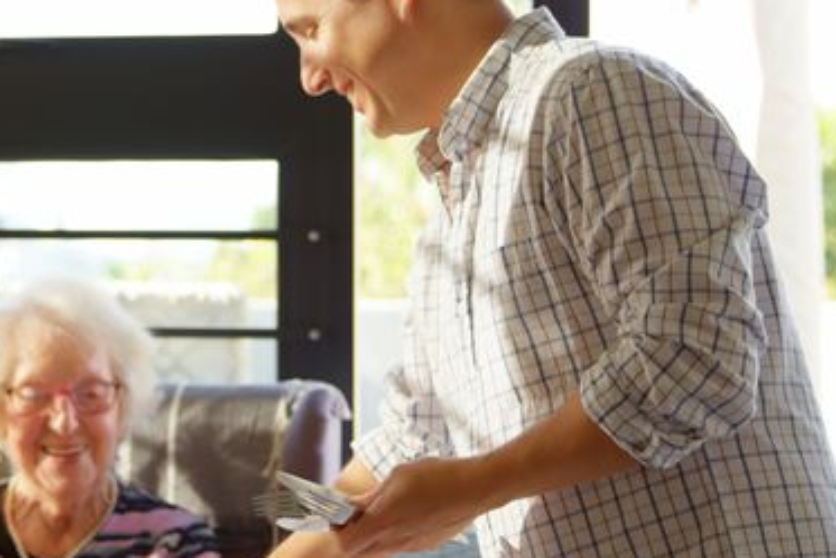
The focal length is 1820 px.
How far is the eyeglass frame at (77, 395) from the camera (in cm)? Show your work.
Endpoints: (5, 404), (118, 393)
Real size: about 17.6 cm
Size in the image = sqrt((118 - 5)^2 + (404 - 393)^2) = 114 px
Distance from the camera = focal length * real size / size in the image = 1820 * 17.6 / 114 = 281.0 cm
